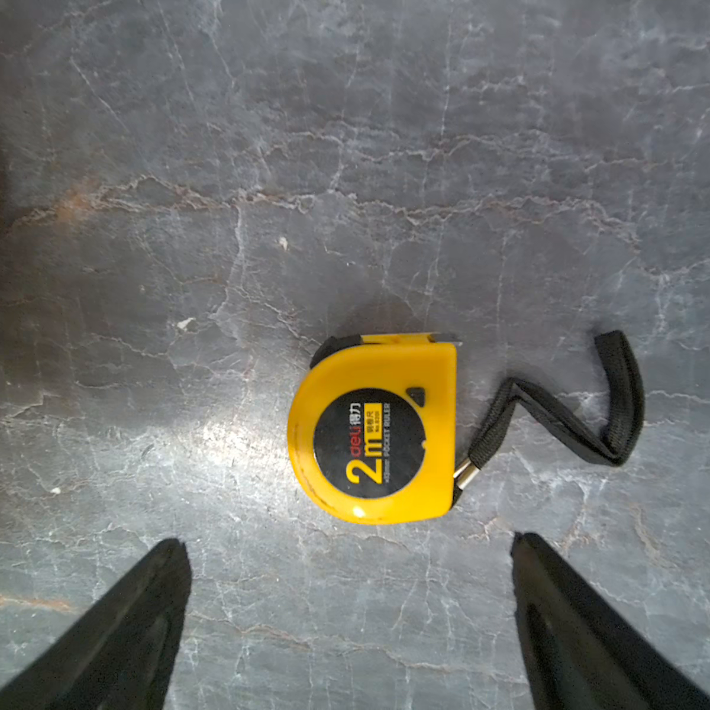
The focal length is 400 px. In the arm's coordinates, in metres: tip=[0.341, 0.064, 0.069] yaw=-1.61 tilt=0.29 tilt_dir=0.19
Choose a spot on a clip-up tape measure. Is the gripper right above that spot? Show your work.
Clip-up tape measure: at (372, 420)
Spot straight below the gripper: (356, 490)
Gap right in the image ≈ 0.005 m
Gap up in the image ≈ 0.023 m
Image right, in the arm's axes = (cos(yaw), sin(yaw)) = (cos(-1.61), sin(-1.61)) = (-0.039, -0.999)
Image up, in the arm's axes = (-sin(yaw), cos(yaw)) = (0.999, -0.039)
Move = gap right × image right + gap up × image up = 0.005 × (-0.039, -0.999) + 0.023 × (0.999, -0.039) = (0.023, -0.006) m
Goal = tip + move = (0.341, 0.064) + (0.023, -0.006) = (0.364, 0.058) m
Length of the move = √(0.023² + (-0.006)²) = 0.024 m
Lined up (within 0.02 m)? 0.024 ≥ 0.02, so no
